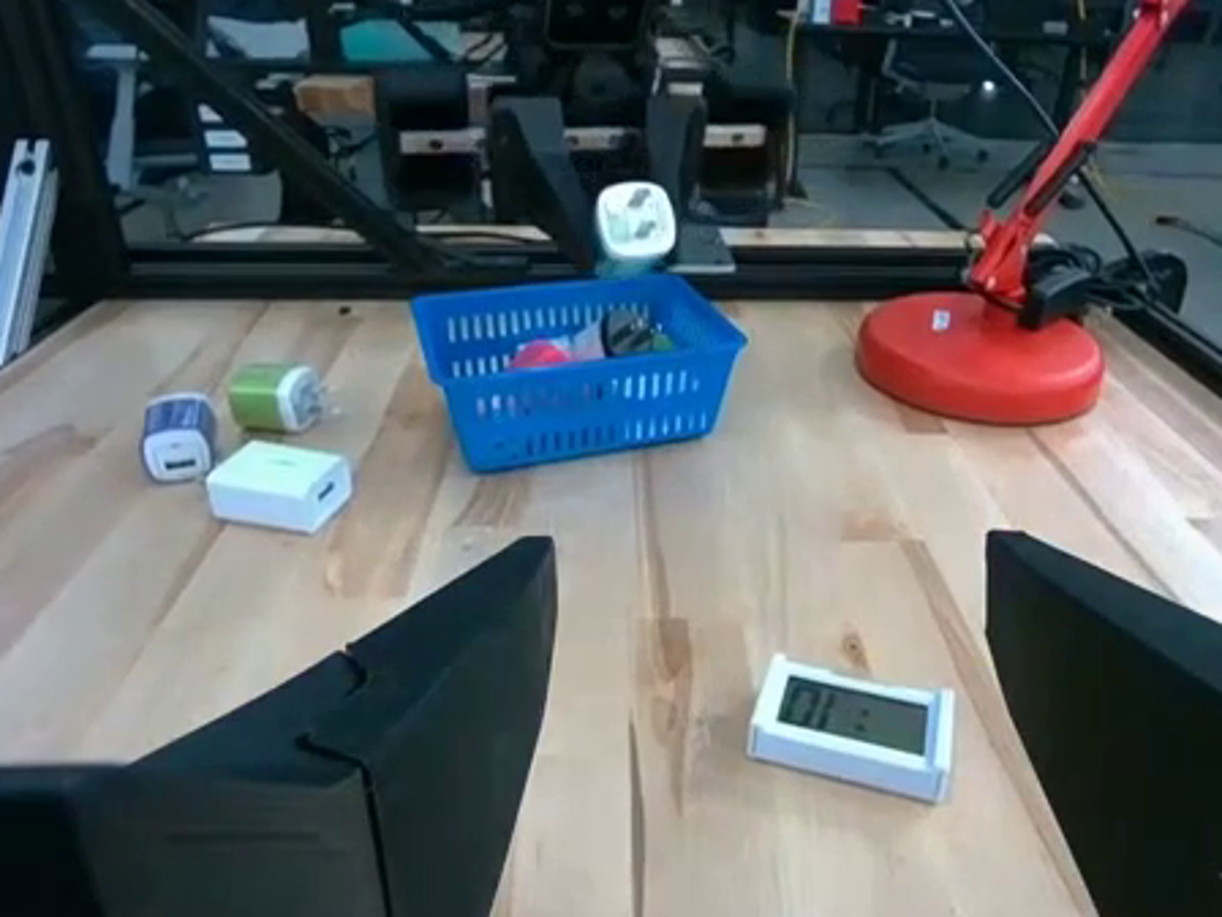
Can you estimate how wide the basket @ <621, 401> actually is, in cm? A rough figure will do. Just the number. 14
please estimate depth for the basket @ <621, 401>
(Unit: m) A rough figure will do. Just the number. 0.43
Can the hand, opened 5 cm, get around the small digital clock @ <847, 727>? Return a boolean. true
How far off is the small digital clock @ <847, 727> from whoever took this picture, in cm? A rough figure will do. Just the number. 28
